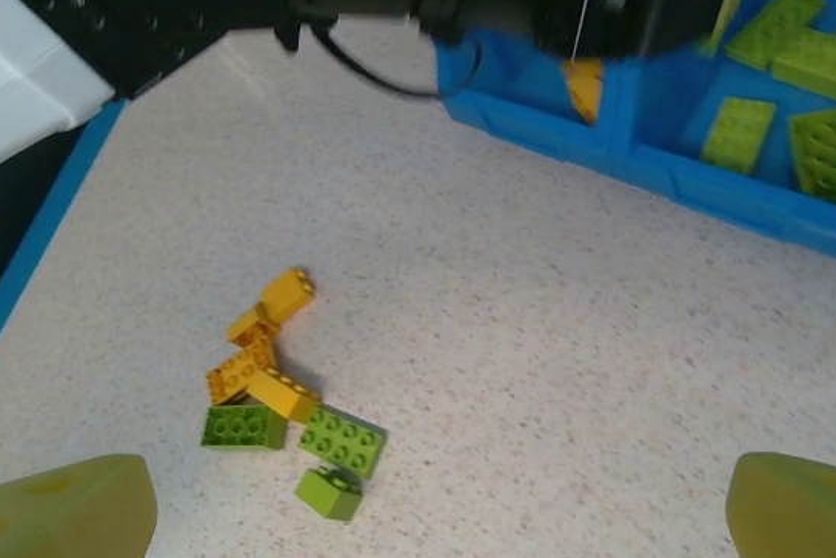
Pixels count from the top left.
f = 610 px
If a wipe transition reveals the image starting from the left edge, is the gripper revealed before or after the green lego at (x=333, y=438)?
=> After.
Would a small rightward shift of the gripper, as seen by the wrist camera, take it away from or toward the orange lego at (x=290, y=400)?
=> Away from.
